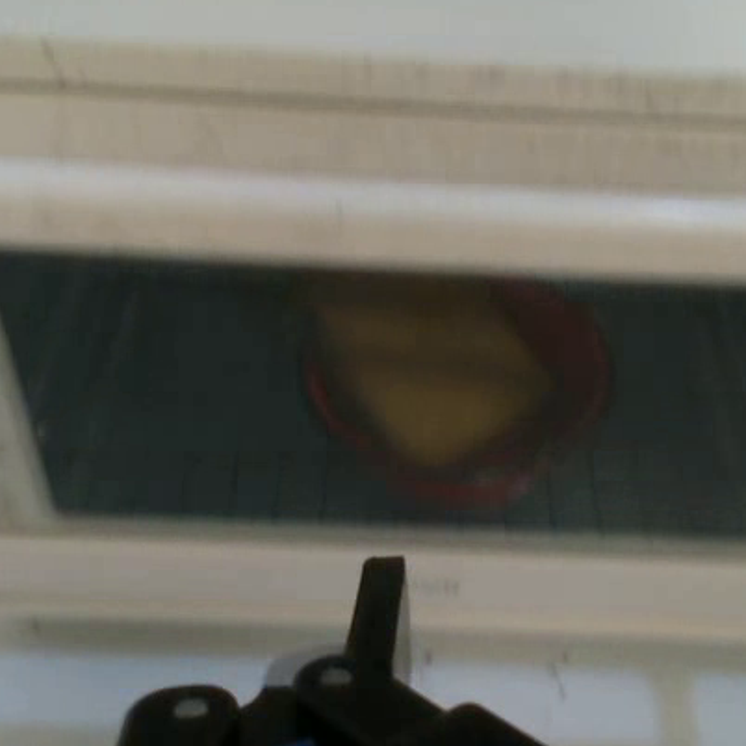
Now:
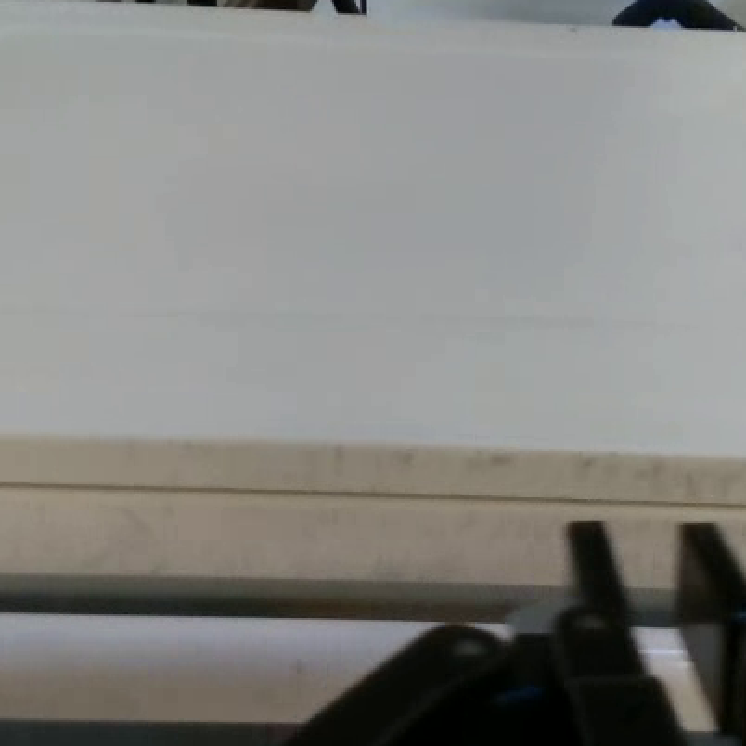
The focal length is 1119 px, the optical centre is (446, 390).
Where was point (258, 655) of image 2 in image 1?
[307, 197]
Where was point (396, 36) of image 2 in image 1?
out of view
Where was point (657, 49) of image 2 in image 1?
out of view
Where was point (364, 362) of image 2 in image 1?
[388, 5]
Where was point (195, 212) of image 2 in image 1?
out of view
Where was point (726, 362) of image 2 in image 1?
[686, 12]
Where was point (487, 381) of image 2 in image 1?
[488, 20]
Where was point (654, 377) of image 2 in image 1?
[625, 20]
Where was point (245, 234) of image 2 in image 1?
out of view
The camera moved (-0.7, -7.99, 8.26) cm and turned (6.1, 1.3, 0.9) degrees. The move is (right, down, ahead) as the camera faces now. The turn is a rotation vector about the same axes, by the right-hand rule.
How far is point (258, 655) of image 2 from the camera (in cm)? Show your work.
Same point in image 1: (307, 197)
Lens distortion: small
With the camera's turn undone = (307, 197) rotated by (-6.1, -1.3, -0.9) degrees = (281, 320)
Parallax in y = 320 - 655 = -335 px
Pixels from centre = 320 - 390 = -70 px
Depth = (focal length × move down - pixels from centre × move ahead) / parallax = (1119 × (-7.99) - (-70) × 8.26) / (-335) = (-8940.81 - (-578.2)) / (-335) = -8362.61 / (-335) = 25.0 cm
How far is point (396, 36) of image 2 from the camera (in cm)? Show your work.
Same point in image 1: out of view, so can't triangulate
Depth ≈ 49.3 cm
